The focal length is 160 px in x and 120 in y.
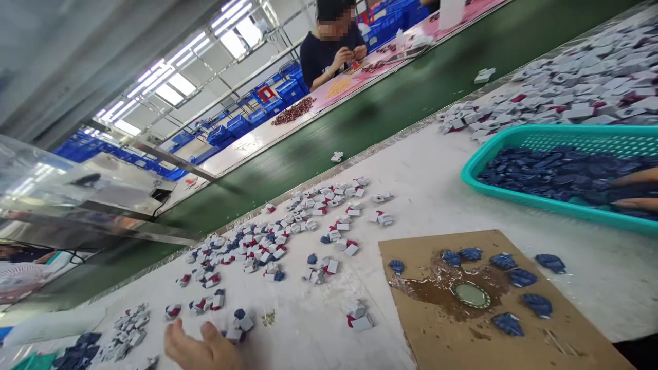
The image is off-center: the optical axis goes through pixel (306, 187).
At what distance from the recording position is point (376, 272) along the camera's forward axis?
25.3cm

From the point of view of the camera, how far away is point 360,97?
27.13 inches

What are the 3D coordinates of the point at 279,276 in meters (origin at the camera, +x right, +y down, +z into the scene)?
(-0.052, 0.231, 0.317)

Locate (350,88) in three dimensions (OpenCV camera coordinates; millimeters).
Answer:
(199, -596, 733)

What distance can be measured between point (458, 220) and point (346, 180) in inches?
8.49

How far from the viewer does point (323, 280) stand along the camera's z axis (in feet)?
0.935

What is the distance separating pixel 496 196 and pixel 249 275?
1.610ft

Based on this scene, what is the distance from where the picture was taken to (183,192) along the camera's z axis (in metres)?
0.992

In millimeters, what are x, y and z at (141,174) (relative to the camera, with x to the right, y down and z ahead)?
(-1045, -108, 1029)

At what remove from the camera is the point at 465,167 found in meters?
0.242

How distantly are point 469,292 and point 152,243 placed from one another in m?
0.985

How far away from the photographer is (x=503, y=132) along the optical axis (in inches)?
9.77

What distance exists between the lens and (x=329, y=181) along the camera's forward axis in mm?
417

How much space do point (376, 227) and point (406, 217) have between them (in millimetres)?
57

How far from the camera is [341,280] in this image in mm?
272

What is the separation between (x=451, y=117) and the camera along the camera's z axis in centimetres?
34.9

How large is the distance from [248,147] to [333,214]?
0.782 meters

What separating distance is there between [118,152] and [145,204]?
2.768 m
